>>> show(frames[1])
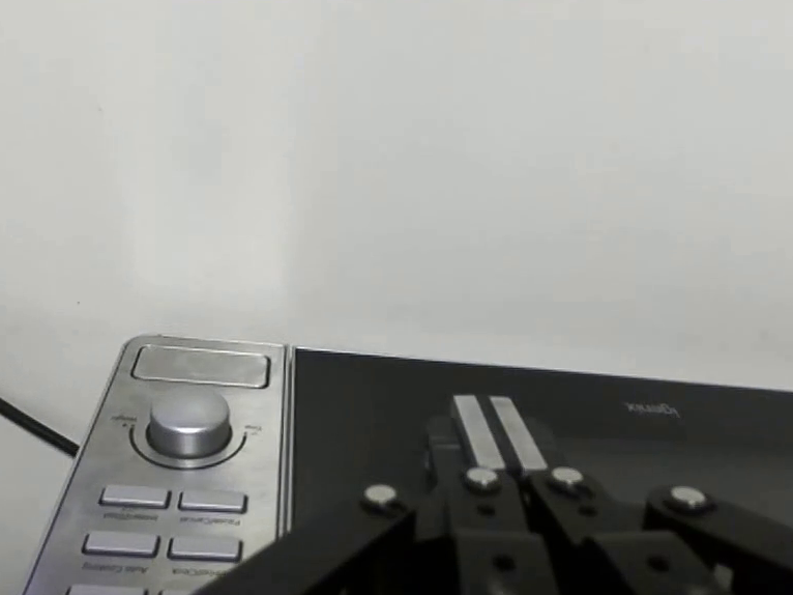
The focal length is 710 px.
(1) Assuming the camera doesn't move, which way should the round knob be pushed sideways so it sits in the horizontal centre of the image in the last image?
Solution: right
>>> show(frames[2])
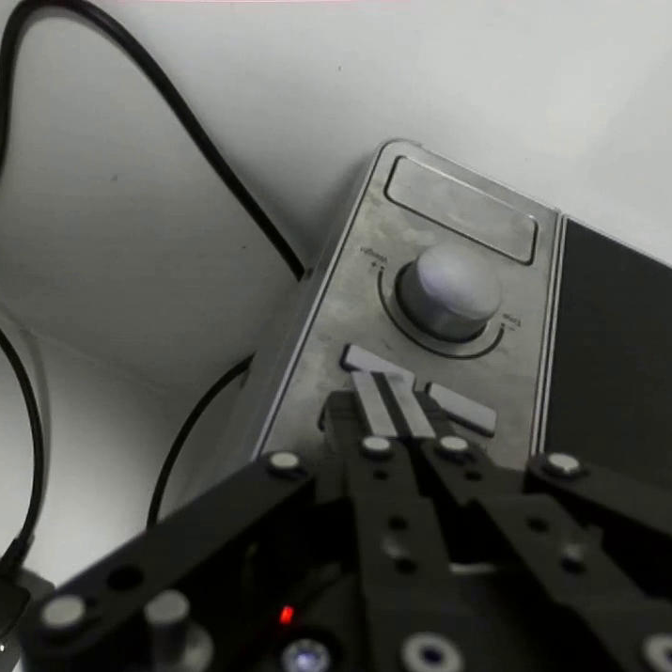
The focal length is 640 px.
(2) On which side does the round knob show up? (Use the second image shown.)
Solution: right
